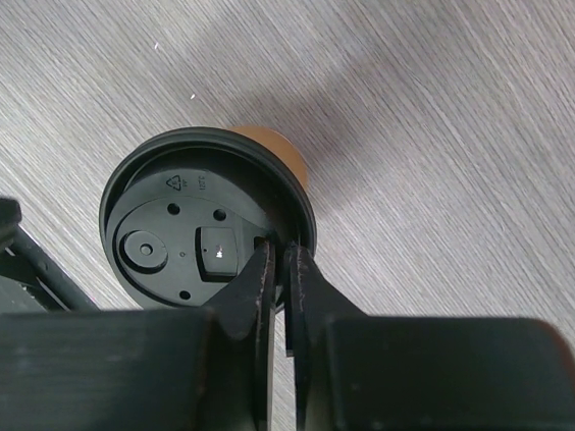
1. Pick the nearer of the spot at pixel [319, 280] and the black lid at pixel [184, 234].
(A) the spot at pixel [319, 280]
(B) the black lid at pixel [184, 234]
(A) the spot at pixel [319, 280]
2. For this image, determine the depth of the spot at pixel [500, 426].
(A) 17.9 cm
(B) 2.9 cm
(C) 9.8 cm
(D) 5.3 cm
(B) 2.9 cm
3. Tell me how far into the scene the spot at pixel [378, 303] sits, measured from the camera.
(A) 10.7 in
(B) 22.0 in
(A) 10.7 in
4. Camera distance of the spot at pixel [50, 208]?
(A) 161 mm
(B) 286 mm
(B) 286 mm
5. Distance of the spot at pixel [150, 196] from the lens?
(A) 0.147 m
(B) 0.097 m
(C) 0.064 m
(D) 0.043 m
(A) 0.147 m
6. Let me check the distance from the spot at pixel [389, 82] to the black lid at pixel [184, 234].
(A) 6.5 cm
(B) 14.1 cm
(B) 14.1 cm
